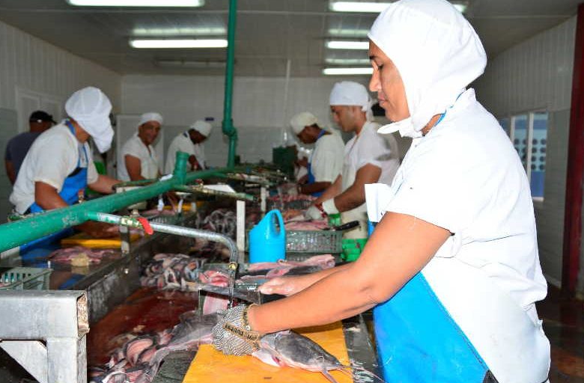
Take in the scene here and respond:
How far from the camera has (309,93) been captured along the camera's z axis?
542 inches

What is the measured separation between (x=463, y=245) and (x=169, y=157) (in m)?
8.74

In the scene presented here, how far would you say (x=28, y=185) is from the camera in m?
4.13

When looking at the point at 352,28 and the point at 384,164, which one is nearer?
the point at 384,164

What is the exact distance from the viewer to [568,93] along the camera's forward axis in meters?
7.29

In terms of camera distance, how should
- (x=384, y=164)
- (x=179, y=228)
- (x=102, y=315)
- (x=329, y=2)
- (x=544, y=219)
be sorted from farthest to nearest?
1. (x=544, y=219)
2. (x=329, y=2)
3. (x=384, y=164)
4. (x=102, y=315)
5. (x=179, y=228)

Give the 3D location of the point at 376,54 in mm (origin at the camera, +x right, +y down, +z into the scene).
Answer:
(268, -437, 1574)

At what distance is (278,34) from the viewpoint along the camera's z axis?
886 centimetres

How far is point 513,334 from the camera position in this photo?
1441 millimetres

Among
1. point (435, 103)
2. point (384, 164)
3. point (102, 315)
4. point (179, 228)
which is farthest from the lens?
point (384, 164)

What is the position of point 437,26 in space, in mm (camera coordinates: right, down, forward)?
(422, -478, 1433)

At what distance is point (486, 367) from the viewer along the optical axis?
4.70 ft

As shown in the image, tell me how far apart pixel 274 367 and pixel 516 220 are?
3.08 ft

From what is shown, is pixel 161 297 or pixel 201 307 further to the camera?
pixel 161 297

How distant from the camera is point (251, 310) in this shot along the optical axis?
161 cm

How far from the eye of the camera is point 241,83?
13.6m

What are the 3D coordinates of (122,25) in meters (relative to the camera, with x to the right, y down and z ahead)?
(-2.82, -2.77, 8.24)

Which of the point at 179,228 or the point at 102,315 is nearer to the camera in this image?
the point at 179,228

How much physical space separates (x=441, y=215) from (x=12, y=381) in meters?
2.12

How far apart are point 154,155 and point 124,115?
220 inches

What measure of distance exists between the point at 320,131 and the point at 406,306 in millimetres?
6347

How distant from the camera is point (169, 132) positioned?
1367 cm

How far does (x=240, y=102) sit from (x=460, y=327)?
1276 centimetres
